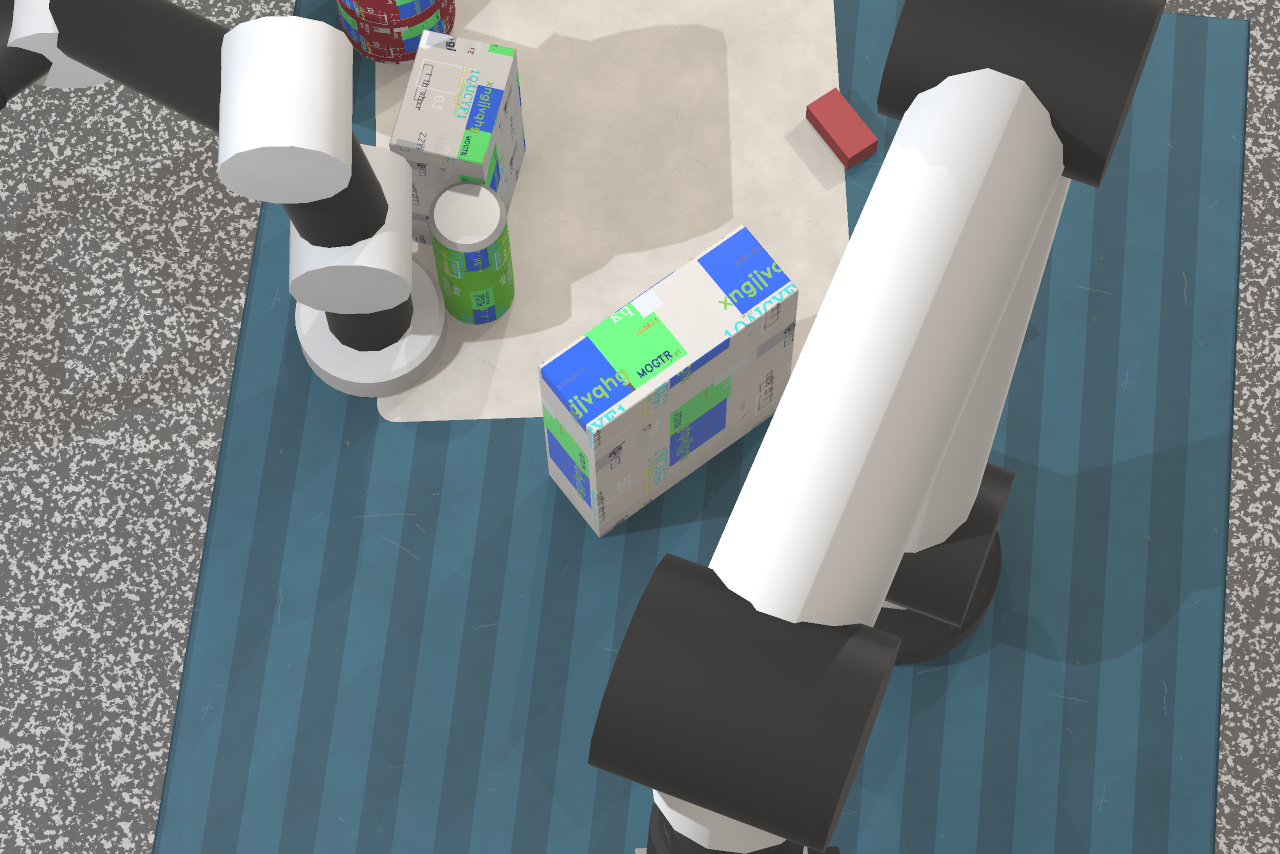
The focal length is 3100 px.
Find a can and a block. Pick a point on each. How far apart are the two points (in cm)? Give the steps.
Can: at (472, 252), depth ~ 209.6 cm
Block: at (841, 128), depth ~ 225.0 cm
Offset across the image ~ 27.8 cm
Depth offset = 225.0 - 209.6 = 15.4 cm
Distance = sqrt(offset across the image**2 + depth offset**2) = sqrt(27.8**2 + 15.4**2) = 31.8 cm
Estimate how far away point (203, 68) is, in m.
1.91
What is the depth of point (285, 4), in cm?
326.9
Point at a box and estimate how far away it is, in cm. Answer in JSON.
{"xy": [668, 380], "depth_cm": 198.2}
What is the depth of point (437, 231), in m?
2.10
